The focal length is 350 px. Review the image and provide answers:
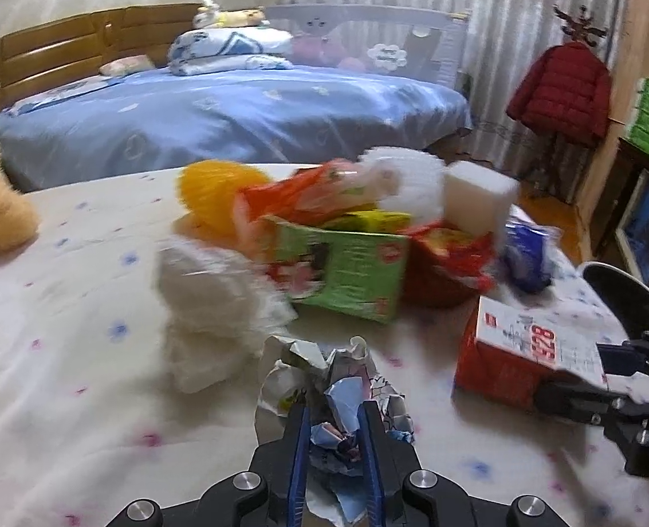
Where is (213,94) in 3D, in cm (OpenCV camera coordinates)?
(-19.3, -30.7, 56.4)

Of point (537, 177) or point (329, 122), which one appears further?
point (537, 177)

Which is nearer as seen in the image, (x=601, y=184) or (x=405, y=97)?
(x=405, y=97)

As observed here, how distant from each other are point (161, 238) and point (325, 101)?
58.0 centimetres

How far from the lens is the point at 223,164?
11.46 inches

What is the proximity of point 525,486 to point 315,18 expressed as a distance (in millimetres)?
2482

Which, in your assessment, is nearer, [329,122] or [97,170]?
[97,170]

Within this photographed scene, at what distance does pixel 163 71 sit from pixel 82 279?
6.832 feet

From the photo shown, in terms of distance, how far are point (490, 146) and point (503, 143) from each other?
0.106m

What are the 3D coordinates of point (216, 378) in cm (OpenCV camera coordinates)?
(-5.4, 5.6, 16.4)

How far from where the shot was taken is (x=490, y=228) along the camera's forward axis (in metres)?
0.228

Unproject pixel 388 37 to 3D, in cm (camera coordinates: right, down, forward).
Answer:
(35.1, -135.0, 177.0)

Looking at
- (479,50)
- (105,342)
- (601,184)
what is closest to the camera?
(105,342)

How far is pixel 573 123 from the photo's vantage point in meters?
1.632

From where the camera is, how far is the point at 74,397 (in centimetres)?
15.1

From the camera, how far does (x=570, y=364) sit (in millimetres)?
148

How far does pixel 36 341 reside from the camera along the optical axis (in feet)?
0.586

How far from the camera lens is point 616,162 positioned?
1198mm

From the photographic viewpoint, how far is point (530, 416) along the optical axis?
0.542 feet

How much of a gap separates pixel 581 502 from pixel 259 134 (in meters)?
0.610

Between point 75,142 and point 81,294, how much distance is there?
18.42 inches

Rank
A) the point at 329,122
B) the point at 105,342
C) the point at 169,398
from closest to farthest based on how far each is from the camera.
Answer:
the point at 169,398
the point at 105,342
the point at 329,122

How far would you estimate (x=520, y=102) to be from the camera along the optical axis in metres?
1.860
